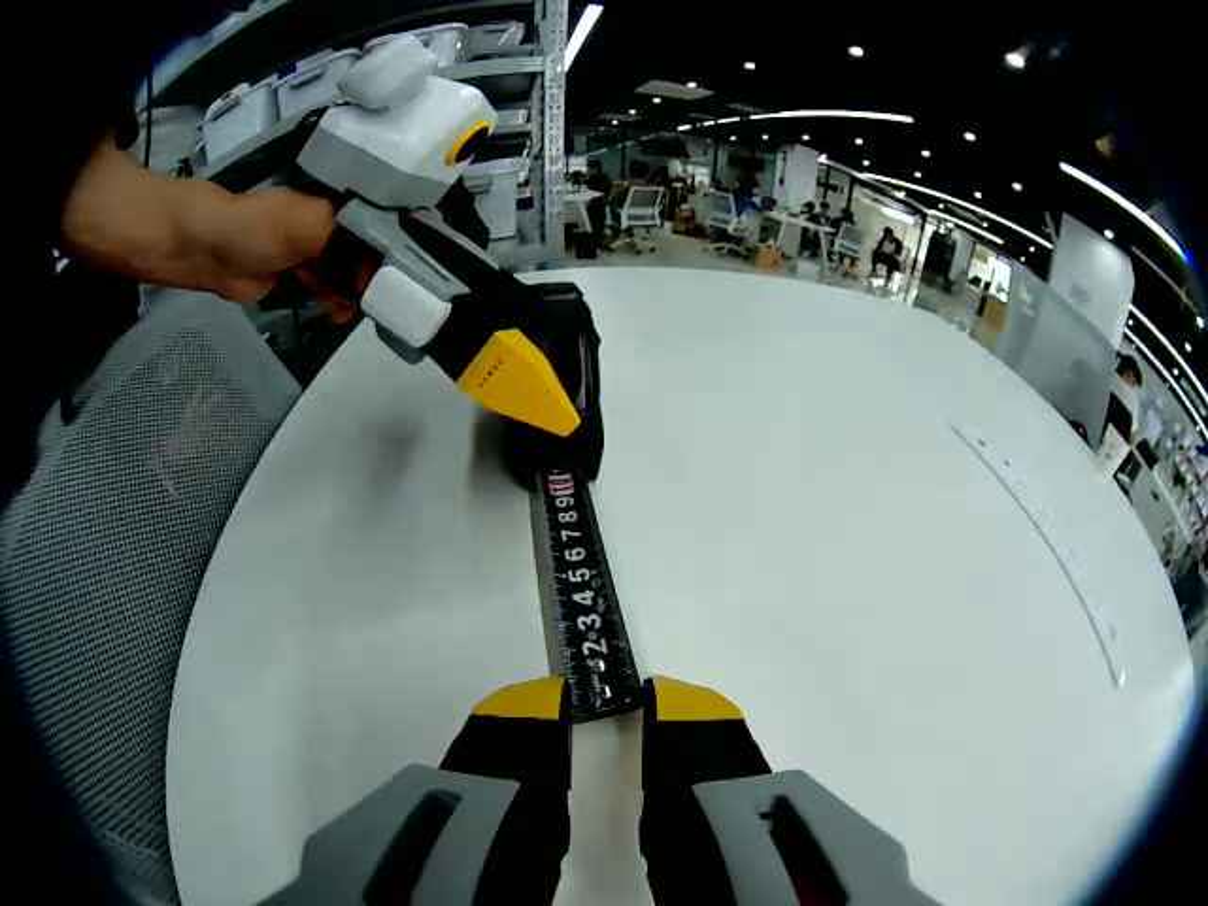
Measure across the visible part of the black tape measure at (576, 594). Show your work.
Physical size ≈ 2.5 cm
Edge pixels: (545, 603), (613, 584)
Size in the image = √((613 − 545)² + (603 − 584)²) = 71 px
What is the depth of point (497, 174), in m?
0.895
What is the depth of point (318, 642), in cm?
12.8
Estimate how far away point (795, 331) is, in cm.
37.5
